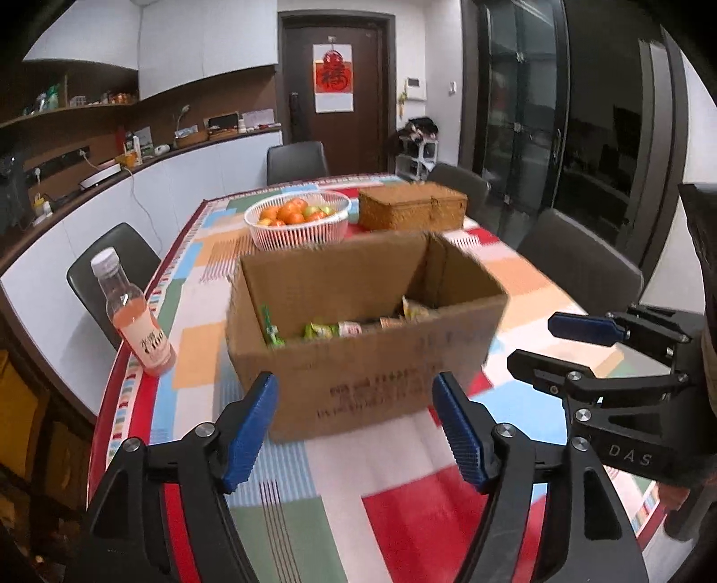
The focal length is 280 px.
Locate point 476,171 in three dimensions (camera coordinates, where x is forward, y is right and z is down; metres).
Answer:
(1.726, 0.889, -0.986)

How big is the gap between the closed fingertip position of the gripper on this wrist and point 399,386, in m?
0.119

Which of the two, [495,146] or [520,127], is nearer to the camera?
[520,127]

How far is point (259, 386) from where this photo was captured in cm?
10.0

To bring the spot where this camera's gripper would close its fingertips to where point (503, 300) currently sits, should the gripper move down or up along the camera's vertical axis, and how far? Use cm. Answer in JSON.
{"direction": "up", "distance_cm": 3.9}

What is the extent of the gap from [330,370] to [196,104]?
2.311 metres

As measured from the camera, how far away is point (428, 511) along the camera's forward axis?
202 mm

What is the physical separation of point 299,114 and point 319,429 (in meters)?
2.408

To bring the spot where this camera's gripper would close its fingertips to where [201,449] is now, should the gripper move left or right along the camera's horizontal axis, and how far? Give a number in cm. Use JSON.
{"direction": "left", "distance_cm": 4.4}

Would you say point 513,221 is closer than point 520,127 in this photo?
No

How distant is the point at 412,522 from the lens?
195 millimetres

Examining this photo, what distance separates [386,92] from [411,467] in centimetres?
255.0

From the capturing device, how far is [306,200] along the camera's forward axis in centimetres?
72.4

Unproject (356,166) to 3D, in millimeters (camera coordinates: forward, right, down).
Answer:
(2328, 3, -1287)

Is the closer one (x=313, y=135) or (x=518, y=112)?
(x=518, y=112)

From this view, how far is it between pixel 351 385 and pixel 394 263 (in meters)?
0.169

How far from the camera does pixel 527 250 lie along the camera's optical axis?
0.640 metres

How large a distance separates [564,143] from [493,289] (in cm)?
146.1

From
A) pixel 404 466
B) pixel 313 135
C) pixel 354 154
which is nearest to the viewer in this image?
pixel 404 466

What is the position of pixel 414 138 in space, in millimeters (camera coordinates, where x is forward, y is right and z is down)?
(1857, 462, -1311)

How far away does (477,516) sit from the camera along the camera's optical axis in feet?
0.622

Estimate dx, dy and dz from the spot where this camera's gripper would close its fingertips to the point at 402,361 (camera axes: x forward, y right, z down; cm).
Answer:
(8.3, 3.7, 1.0)

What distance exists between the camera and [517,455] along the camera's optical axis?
61 mm

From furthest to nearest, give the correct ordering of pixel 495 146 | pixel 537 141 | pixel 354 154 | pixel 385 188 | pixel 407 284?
pixel 354 154 → pixel 495 146 → pixel 537 141 → pixel 385 188 → pixel 407 284

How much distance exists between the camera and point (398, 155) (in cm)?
214.7

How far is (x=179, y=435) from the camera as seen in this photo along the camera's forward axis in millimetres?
257

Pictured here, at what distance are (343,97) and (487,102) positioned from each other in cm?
120.8
